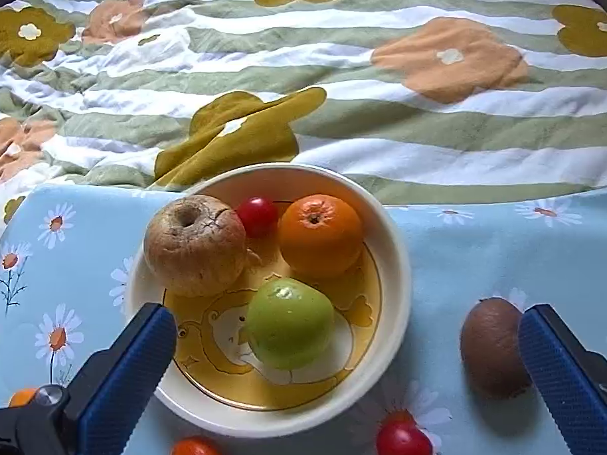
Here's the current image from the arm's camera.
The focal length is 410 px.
Prompt: Is the green apple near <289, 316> wider than what fits between fingers that open to 30 millimeters?
Response: Yes.

Prompt: Where the green apple near <289, 316> currently is, that's where the brown kiwi near <495, 367> should go; what's the move in the camera's left/right, up/down and forward/back directions?
Response: 119 millimeters left, 32 millimeters up, 10 millimeters forward.

Prompt: Where is the plate near <215, 382> relative to the brown kiwi in the image, left or right?
Response: Left.

